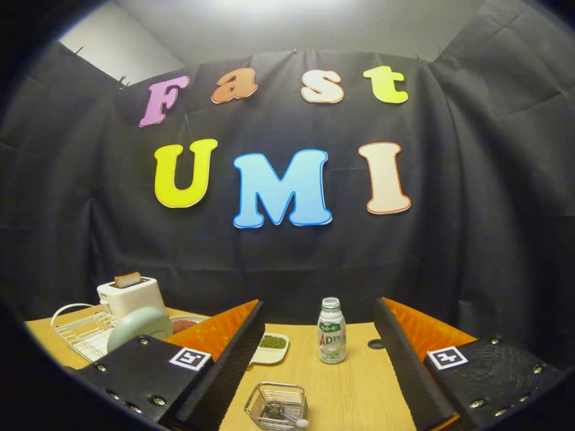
Operator: Guess how far pixel 254,144 is from the lens.
Robot: 82.2 cm.
Operator: Distance between pixel 172,130 and pixel 306,132 please
Robot: 59.4 cm.
Operator: pixel 431,73 vs pixel 291,44, which is further away
Robot: Pixel 291,44.
Operator: the depth at pixel 172,130?
Robot: 86.6 cm.
Operator: distance from camera to pixel 351,270?
Robot: 74.2 cm.
Operator: Looking at this photo, what's the depth of pixel 262,110?
Robot: 83.3 cm.
Operator: How far away does pixel 306,132 sit from the point where this was shot?
Robot: 80.7 cm.
